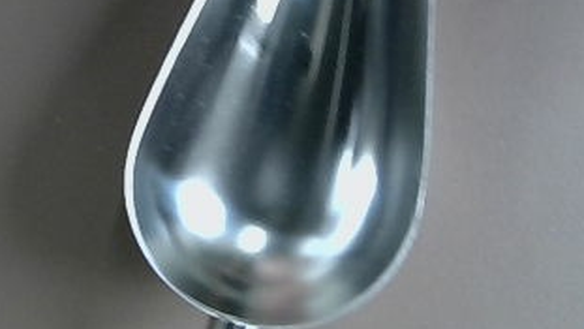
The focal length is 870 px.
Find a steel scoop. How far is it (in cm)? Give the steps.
Location: (275, 166)
Endpoints: (134, 228), (407, 247)
Span in the image = sqrt((407 - 134)^2 + (247 - 228)^2) = 274 px
True span ≈ 9.1 cm
Distance from the camera = focal length * true span / span in the image = 870 * 9.1 / 274 = 28.9 cm
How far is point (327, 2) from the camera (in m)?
0.31
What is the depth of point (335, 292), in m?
0.29
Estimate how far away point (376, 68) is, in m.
0.30
